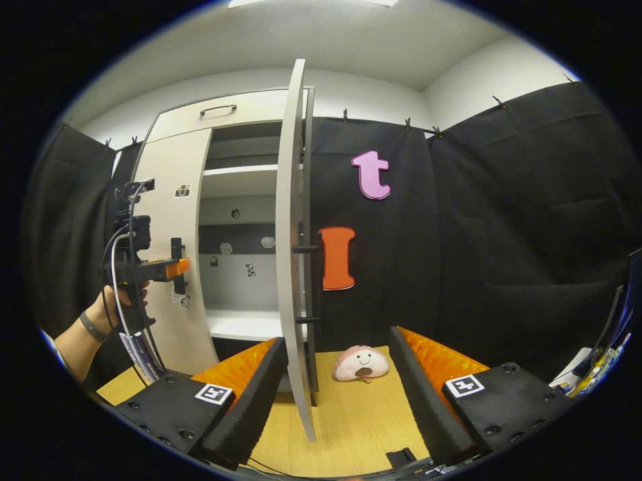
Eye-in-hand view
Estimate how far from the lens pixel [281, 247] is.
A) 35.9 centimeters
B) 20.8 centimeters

B

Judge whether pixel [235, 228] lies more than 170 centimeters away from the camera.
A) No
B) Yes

A

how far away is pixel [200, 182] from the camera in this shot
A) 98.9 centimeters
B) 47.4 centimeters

B

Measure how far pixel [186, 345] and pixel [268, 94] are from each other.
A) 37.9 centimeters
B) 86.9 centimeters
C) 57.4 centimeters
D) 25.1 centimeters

B

